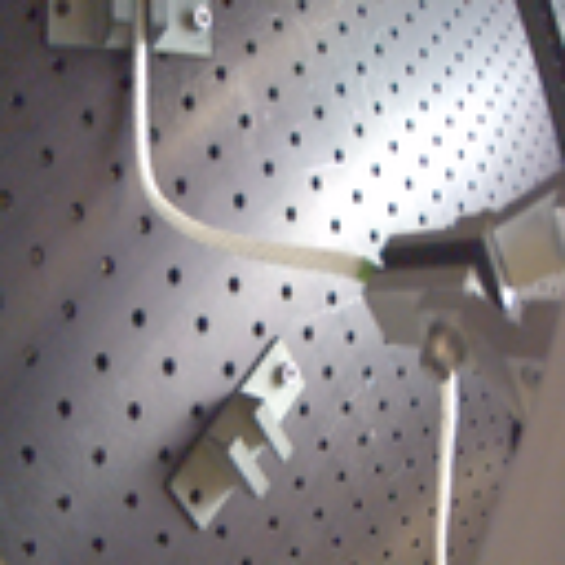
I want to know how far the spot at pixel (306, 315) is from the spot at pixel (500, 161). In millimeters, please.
263 mm.
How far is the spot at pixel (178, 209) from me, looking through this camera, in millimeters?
239 mm.
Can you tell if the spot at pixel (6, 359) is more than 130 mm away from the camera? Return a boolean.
True
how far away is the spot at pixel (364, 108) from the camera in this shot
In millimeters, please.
314 mm.
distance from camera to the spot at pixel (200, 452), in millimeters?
242 mm.
